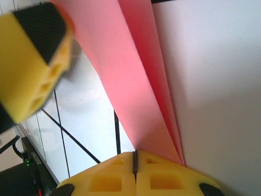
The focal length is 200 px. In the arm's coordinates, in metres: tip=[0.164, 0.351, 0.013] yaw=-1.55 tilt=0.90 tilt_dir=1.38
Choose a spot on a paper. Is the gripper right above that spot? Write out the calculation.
Paper: at (137, 67)
Spot straight below the gripper: (144, 157)
Offset right in the picture ≈ 0.003 m
Offset up in the picture ≈ 0.045 m
Picture right, in the arm's axes = (cos(yaw), sin(yaw)) = (cos(-1.55), sin(-1.55)) = (0.021, -1.000)
Picture up, in the arm's axes = (-sin(yaw), cos(yaw)) = (1.000, 0.021)
Move = offset right · picture right + offset up · picture up = 0.003 · (0.021, -1.000) + 0.045 · (1.000, 0.021) = (0.045, -0.002) m
Goal = tip + move = (0.164, 0.351) + (0.045, -0.002) = (0.209, 0.349) m
Length of the move = √(0.045² + (-0.002)²) = 0.045 m
Lined up (within 0.02 m)? 0.045 ≥ 0.02, so no
